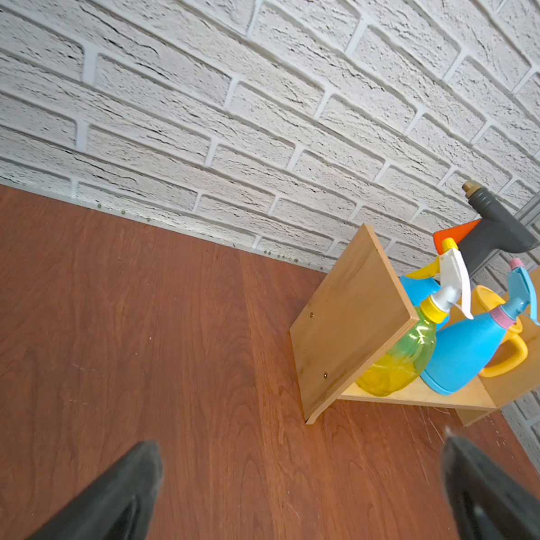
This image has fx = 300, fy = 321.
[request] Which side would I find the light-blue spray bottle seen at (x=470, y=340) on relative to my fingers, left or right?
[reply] right
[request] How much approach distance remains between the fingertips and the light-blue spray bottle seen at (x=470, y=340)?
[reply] 284 mm
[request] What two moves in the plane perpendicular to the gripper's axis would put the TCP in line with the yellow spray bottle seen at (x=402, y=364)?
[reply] 120 mm right, 167 mm down
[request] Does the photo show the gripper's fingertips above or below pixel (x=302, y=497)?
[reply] above
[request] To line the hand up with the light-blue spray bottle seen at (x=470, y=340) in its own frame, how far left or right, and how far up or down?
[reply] 237 mm right, 179 mm down
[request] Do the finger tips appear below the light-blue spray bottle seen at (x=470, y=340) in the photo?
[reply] yes
